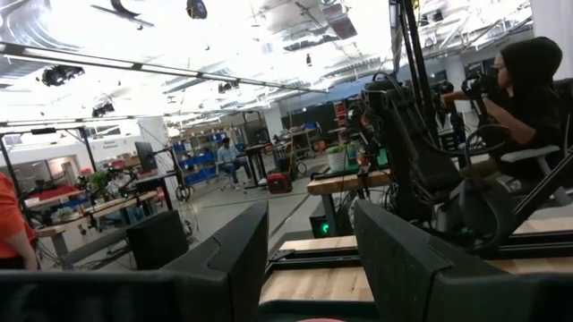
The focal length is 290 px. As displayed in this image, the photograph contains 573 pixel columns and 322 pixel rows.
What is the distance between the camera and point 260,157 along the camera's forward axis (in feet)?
20.553

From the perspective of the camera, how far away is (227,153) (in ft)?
20.138

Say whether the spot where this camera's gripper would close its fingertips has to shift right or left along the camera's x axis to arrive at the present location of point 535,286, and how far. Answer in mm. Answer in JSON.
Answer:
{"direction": "right", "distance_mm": 23}

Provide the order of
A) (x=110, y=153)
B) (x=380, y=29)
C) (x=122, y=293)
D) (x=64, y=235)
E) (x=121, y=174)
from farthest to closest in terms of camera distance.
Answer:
(x=380, y=29), (x=110, y=153), (x=121, y=174), (x=64, y=235), (x=122, y=293)

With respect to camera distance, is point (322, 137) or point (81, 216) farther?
point (322, 137)

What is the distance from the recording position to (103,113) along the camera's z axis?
5.021 m

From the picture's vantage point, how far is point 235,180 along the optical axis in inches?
249.58

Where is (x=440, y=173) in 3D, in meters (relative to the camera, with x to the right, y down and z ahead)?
(0.261, 0.017, 0.495)

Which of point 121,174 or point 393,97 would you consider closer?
point 393,97

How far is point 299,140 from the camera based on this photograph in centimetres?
615.2

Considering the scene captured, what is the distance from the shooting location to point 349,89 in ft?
19.327

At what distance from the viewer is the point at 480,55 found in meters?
5.021

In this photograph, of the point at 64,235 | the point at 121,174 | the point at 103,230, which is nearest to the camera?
the point at 64,235

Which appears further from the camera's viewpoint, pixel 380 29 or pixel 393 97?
pixel 380 29

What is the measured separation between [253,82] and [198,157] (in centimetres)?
193.6

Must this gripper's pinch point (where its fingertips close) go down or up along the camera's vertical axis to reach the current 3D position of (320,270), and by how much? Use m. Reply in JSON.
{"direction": "down", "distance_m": 0.258}

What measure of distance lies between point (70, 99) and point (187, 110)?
6.310ft

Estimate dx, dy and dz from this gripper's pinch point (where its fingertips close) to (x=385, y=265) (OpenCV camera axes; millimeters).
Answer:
(17, 9, -30)

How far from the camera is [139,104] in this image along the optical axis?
5300 mm

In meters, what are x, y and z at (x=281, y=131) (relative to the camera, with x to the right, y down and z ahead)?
(-0.151, -0.694, 6.243)

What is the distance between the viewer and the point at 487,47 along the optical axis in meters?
4.936

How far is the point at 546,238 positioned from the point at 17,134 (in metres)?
5.381

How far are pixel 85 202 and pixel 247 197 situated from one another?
109.13 inches

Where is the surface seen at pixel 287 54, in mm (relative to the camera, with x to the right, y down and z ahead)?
(-16, -2235, 5915)

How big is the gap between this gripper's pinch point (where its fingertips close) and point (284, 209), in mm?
4661

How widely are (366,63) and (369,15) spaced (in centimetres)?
88.4

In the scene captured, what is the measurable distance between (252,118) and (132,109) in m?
2.311
